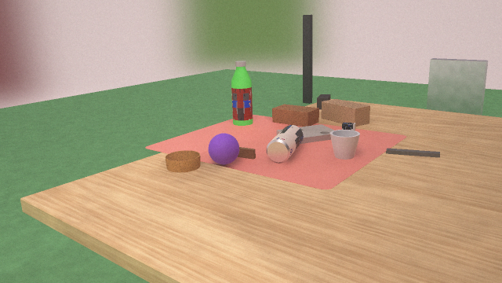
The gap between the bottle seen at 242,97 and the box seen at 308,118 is 57 millimeters.
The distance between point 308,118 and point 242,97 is 192 millimeters.
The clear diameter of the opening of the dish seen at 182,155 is 70 millimeters.
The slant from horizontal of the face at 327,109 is 90 degrees.
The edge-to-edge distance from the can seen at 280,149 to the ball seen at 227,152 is 57 millimeters.
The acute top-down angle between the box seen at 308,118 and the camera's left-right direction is 36 degrees.
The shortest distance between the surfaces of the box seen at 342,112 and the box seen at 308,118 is 37 millimeters.
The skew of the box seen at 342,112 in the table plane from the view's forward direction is 33 degrees.
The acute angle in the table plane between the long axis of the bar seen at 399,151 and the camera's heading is 69 degrees.
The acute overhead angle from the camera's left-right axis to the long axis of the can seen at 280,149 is 71 degrees.
